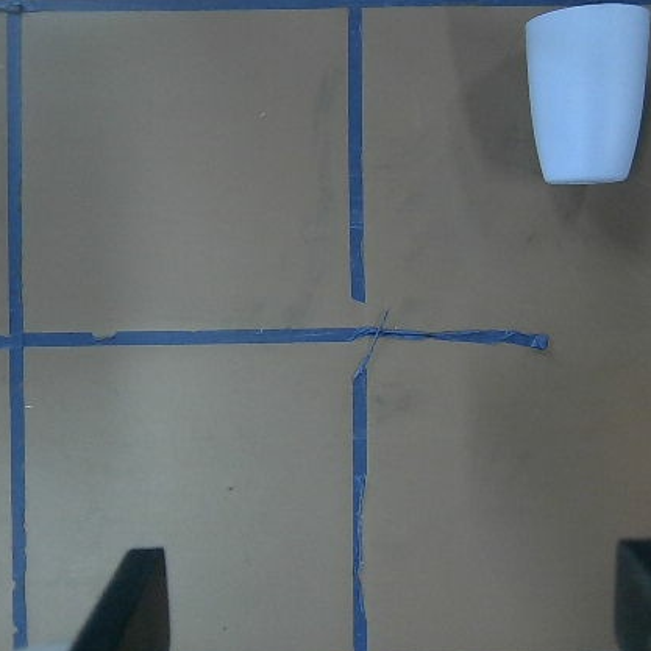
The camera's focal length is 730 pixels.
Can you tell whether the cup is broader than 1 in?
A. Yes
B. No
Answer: A.
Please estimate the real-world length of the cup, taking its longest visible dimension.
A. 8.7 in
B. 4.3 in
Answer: B.
